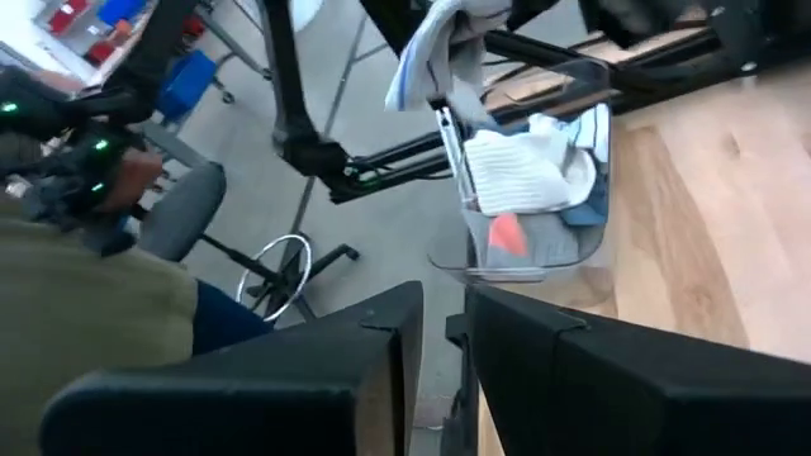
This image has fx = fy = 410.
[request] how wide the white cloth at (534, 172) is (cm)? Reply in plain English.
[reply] My estimate is 8.1 cm.
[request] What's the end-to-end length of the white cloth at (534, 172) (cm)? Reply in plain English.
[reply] About 12.4 cm.
